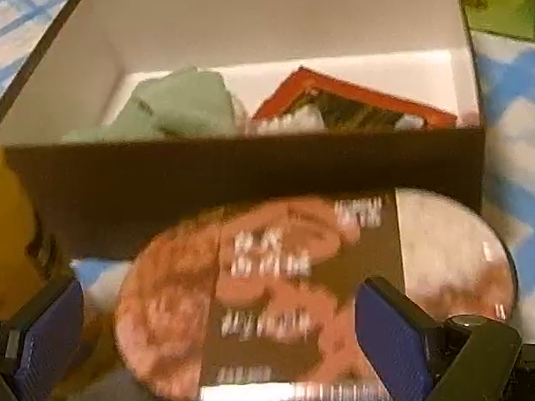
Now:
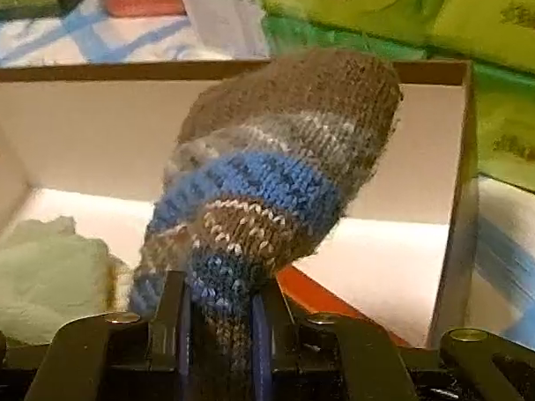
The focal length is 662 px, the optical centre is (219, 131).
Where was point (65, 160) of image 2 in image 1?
[158, 45]
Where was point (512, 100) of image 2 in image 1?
out of view
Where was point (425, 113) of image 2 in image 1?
out of view
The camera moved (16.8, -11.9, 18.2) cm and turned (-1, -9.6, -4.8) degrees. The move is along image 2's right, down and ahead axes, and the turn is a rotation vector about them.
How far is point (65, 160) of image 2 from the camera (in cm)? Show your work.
Match in image 1: (158, 45)
Lens distortion: small
With the camera's turn undone = (158, 45) rotated by (1, 9.6, 4.8) degrees = (277, 33)
Parallax in x = 277 - 65 = 212 px
Pixels from centre = 277 - 219 = 58 px
Depth = (focal length * move right - pixels from centre * move ahead) / parallax = (662 * 16.8 - 58 * 18.2) / 212 = (11121.6 - 1055.6) / 212 = 10066 / 212 = 47.5 cm
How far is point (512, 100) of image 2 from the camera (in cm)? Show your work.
Match in image 1: out of view, so can't triangulate
Depth ≈ 34.4 cm
